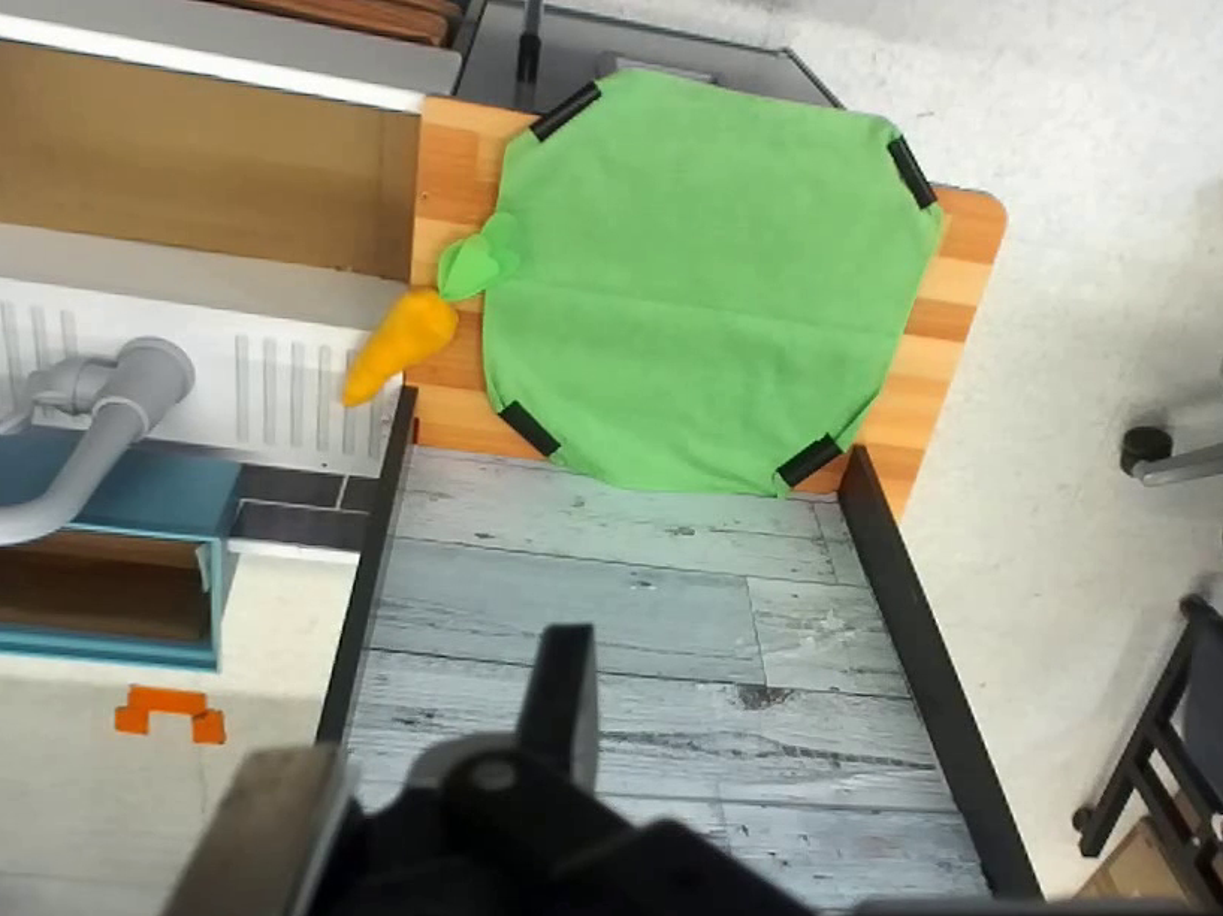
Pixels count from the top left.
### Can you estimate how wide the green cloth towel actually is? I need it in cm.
31.4

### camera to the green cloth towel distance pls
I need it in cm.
74.9

